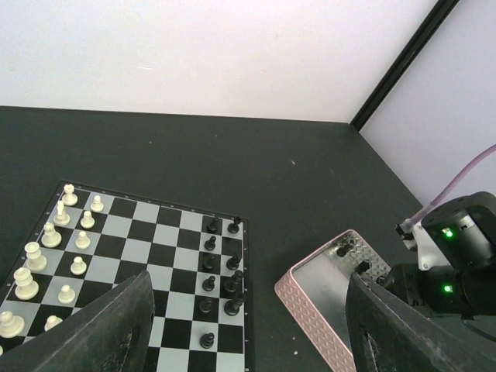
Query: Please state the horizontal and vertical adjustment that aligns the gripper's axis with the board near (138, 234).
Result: left by 152 millimetres, down by 158 millimetres
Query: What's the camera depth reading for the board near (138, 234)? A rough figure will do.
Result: 402 millimetres
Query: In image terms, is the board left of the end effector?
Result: yes
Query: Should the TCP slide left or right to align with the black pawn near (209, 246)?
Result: left
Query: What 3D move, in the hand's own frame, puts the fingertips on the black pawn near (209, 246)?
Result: left by 60 millimetres, down by 184 millimetres, forward by 274 millimetres
